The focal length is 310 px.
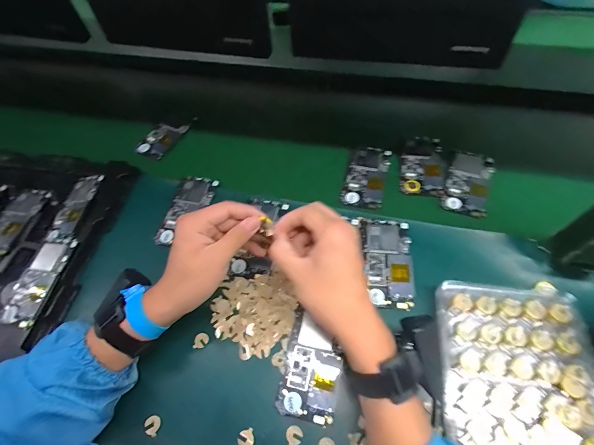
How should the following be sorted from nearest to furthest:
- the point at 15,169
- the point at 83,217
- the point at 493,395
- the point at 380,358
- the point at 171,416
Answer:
the point at 380,358 → the point at 493,395 → the point at 171,416 → the point at 83,217 → the point at 15,169

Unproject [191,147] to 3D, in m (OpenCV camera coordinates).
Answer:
(-0.197, -0.140, 0.574)

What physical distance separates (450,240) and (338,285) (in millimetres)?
236

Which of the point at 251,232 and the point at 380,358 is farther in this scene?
the point at 251,232

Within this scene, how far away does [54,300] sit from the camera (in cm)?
41.4

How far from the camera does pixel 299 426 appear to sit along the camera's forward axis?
337mm

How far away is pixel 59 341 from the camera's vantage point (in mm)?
322

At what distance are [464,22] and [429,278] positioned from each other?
0.410 meters

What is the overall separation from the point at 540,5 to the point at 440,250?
768mm

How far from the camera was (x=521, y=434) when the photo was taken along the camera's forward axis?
0.961 feet

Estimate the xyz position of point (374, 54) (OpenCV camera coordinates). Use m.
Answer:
(0.145, -0.317, 0.581)

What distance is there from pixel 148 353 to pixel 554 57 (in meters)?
1.036

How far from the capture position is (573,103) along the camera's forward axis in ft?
2.133

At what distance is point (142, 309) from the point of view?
1.091 feet

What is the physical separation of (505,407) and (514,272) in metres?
0.175

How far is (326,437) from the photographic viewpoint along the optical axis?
1.088 ft

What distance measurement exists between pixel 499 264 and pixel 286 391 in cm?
32.2

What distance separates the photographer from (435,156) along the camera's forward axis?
51.5cm

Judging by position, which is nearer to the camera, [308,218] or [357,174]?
[308,218]

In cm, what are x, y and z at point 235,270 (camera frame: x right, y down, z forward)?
(-8.7, 6.7, 43.2)

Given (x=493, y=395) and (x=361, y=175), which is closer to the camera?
(x=493, y=395)

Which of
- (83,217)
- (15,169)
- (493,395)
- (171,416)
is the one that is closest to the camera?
(493,395)

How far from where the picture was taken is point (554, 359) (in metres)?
0.321
